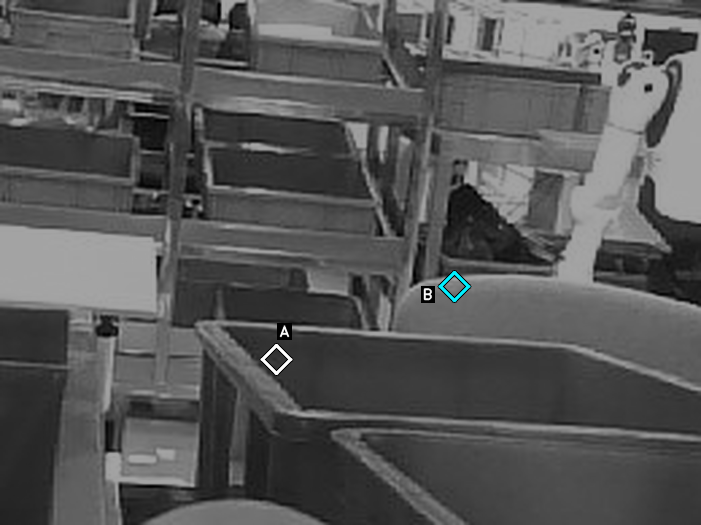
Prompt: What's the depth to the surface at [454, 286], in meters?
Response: I'd estimate 1.647 meters.

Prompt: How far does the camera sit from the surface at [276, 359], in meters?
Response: Looks like 1.112 meters.

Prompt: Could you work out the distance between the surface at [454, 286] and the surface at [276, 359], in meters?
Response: Somewhere around 0.569 meters.

